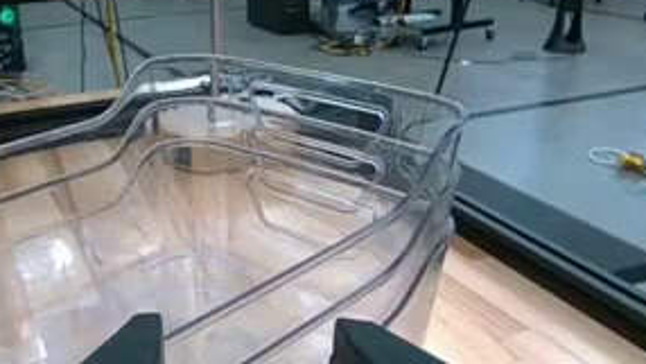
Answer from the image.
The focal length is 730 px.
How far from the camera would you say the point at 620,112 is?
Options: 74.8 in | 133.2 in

133.2 in

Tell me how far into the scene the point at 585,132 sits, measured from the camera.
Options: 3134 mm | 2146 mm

3134 mm

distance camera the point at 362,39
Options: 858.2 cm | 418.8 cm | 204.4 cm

418.8 cm

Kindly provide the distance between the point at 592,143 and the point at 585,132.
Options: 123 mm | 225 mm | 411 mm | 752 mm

123 mm

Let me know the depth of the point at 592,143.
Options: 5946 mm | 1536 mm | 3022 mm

3022 mm

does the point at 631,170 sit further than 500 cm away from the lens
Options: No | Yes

No

